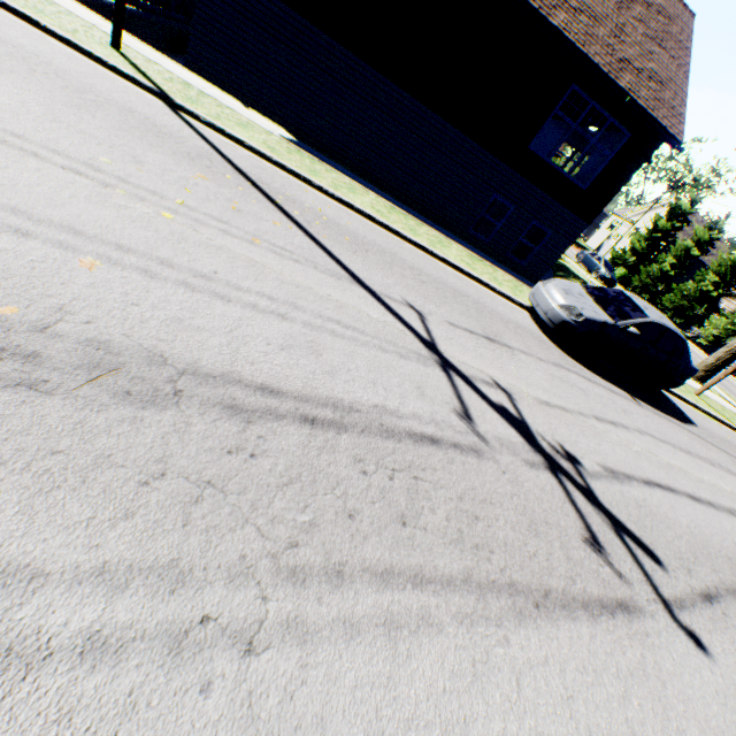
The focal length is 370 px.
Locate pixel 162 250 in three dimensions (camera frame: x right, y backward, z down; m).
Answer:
(-1.97, -3.52, -1.13)

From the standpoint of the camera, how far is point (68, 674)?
4.46 ft

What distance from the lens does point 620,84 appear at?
38.9 ft

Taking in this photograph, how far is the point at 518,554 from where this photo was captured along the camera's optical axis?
3002 mm

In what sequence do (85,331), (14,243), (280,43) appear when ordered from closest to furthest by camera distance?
(85,331) < (14,243) < (280,43)

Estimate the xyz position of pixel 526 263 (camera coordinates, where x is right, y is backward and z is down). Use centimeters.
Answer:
(672, -1564, -442)

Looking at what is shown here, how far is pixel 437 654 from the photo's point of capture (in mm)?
2090

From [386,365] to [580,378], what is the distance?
216 inches

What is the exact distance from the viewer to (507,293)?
9.47 meters

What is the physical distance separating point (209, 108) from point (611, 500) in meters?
10.0

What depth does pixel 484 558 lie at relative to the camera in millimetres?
2783

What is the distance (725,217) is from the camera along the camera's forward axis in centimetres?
3712

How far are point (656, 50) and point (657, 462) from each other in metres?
15.6

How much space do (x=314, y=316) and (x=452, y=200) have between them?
484 inches

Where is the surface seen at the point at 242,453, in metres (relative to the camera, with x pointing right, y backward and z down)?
(-0.81, -2.38, 0.55)

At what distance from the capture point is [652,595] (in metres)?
3.57

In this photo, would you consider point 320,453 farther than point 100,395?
Yes

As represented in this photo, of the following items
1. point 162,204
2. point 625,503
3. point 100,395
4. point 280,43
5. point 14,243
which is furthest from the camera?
point 280,43

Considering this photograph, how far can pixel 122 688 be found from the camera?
1402 mm

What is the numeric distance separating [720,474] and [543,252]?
10.4 meters

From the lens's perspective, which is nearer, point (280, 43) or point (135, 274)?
point (135, 274)

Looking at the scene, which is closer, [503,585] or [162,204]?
[503,585]

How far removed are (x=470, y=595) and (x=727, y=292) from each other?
46.8 metres
